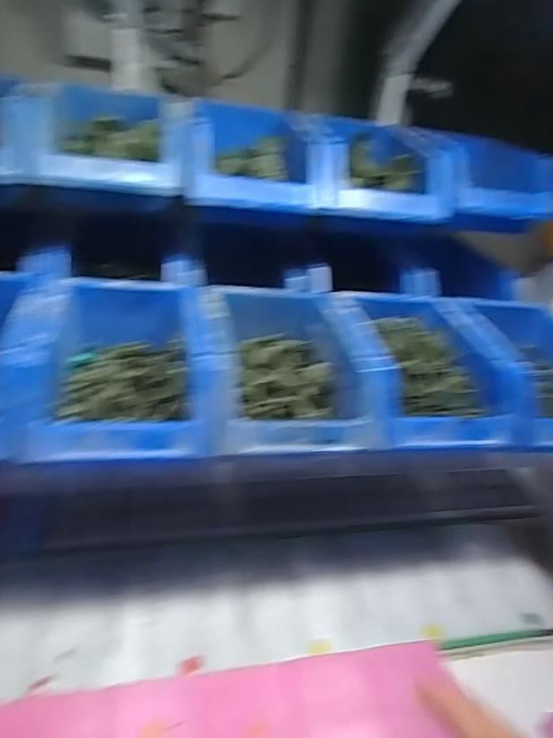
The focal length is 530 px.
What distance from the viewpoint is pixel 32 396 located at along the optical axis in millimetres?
341

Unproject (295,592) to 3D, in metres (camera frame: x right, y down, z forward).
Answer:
(0.016, 0.183, 0.430)

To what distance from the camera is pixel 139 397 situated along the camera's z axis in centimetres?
40.9

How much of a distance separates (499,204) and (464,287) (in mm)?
161

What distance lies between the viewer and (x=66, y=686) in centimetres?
34.8

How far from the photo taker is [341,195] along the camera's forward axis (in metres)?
0.501

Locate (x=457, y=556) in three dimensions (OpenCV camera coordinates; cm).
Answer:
(16.5, 17.1, 47.6)

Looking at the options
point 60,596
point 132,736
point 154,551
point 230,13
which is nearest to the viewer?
point 132,736

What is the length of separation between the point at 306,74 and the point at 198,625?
822mm

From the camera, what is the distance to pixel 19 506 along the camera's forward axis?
47.2 cm

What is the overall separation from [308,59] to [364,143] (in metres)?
0.348

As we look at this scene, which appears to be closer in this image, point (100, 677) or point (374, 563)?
point (100, 677)

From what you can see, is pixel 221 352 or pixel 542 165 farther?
pixel 542 165

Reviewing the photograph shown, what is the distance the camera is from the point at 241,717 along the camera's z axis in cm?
33.0

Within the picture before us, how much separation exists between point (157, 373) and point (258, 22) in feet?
2.088

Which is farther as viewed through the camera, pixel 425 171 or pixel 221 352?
pixel 425 171

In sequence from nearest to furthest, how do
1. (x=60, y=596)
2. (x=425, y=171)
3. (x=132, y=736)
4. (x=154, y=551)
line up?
1. (x=132, y=736)
2. (x=60, y=596)
3. (x=154, y=551)
4. (x=425, y=171)

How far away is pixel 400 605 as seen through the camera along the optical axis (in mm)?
427

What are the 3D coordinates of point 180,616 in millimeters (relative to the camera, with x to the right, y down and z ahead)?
(-73, 188, 400)

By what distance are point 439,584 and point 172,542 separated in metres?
0.233

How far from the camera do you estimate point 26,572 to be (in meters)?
0.418

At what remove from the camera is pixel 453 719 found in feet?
0.851

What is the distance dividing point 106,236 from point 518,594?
54.8cm
